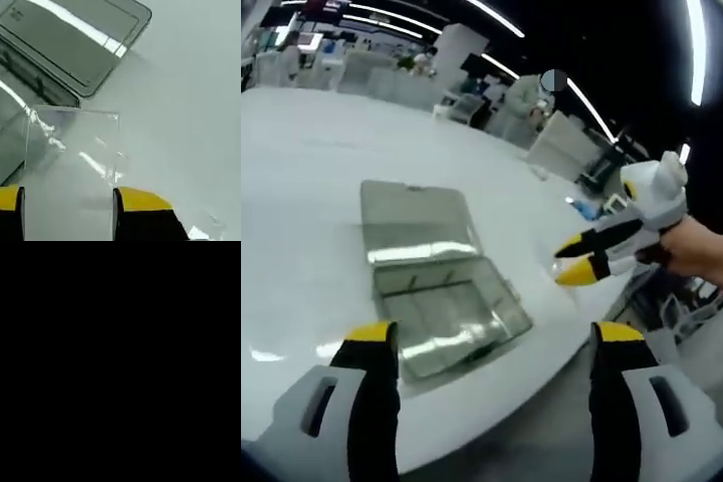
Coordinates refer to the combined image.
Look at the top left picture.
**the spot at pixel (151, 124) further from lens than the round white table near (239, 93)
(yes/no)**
No.

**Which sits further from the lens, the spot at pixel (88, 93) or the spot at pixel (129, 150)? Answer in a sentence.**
When the spot at pixel (129, 150) and the spot at pixel (88, 93) are compared by camera distance, the farther is the spot at pixel (129, 150).

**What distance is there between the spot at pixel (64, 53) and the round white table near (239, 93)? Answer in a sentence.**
The straight-line distance between the spot at pixel (64, 53) and the round white table near (239, 93) is 9.9 inches.

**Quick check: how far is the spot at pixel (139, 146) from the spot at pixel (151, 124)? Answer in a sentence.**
A string stretched from the spot at pixel (139, 146) to the spot at pixel (151, 124) would measure 1.1 inches.

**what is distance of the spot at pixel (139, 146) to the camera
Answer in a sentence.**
The spot at pixel (139, 146) is at a depth of 9.8 inches.

